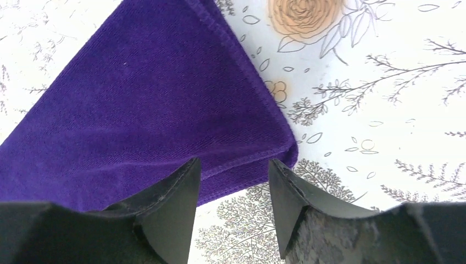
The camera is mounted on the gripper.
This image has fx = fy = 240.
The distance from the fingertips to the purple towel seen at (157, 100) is 7.5 cm.
